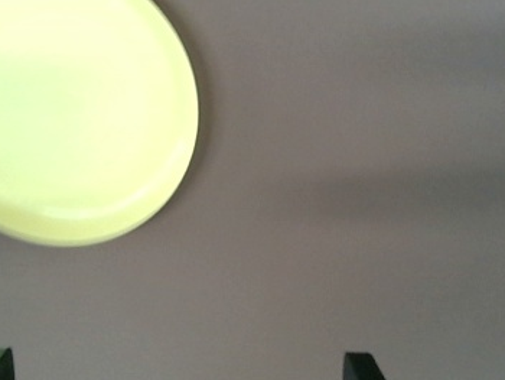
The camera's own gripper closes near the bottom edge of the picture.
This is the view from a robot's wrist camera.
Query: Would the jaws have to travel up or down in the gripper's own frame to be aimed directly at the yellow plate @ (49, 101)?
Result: up
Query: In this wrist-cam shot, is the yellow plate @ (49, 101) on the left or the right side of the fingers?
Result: left
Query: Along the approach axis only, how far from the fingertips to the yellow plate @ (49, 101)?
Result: 20.4 centimetres
